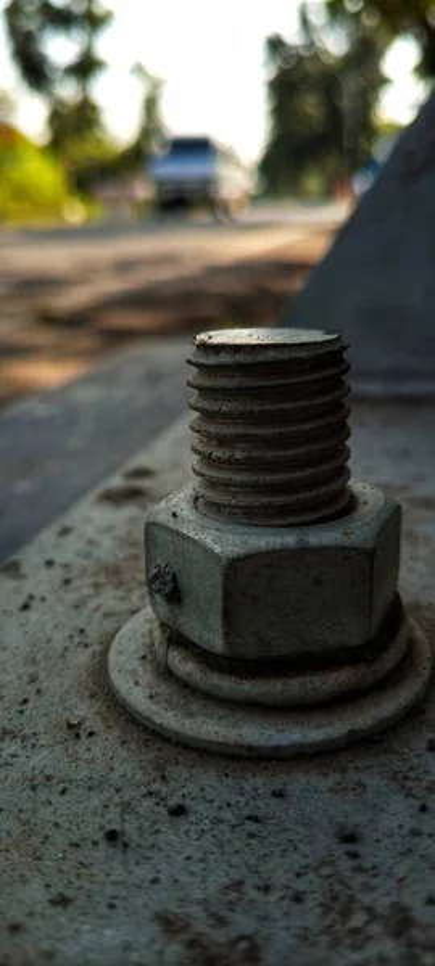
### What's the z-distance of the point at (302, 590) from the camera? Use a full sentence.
Along the camera's viewing axis, the point at (302, 590) is 20.4 cm out.

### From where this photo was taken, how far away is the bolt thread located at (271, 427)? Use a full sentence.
The camera is separated from the bolt thread located at (271, 427) by 20.5 cm.

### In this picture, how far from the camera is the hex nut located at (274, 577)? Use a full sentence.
In camera coordinates, the hex nut located at (274, 577) has a depth of 20.3 cm.

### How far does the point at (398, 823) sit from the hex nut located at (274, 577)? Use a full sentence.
Taking depth into account, the hex nut located at (274, 577) and the point at (398, 823) are 4.1 cm apart.

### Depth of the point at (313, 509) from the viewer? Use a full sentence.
The point at (313, 509) appears at a camera distance of 21.2 cm.

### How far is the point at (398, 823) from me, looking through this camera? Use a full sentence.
In this image, the depth of the point at (398, 823) is roughly 18.4 cm.

